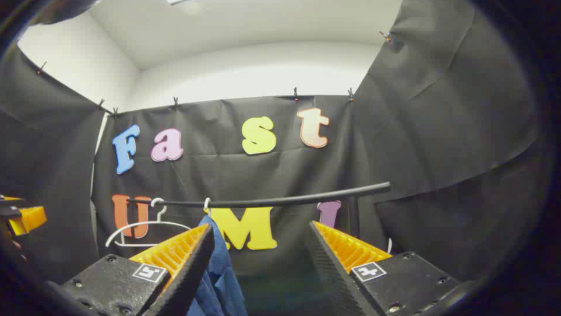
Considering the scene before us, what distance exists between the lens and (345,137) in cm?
105.5

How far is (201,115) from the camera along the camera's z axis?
3.516 ft

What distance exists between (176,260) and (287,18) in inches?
98.96

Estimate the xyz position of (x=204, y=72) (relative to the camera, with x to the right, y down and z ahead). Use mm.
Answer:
(-885, -1166, 1880)

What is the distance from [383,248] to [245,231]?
0.750 m

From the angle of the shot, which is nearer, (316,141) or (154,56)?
(316,141)

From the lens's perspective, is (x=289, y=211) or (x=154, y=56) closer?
(x=289, y=211)

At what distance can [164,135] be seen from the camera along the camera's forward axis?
3.259ft

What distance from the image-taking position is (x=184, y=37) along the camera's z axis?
5.472 feet

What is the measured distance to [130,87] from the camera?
1755 mm

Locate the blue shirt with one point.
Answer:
(217,292)

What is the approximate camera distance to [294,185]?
94.9 centimetres

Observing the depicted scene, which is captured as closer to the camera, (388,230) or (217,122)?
(388,230)

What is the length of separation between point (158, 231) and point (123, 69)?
2431mm

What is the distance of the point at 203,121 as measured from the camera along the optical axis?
1.058 m

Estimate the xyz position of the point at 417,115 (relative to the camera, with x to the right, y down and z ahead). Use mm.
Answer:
(540, -175, 567)

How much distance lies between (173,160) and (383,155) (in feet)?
3.703

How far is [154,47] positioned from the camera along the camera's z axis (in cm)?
165.9
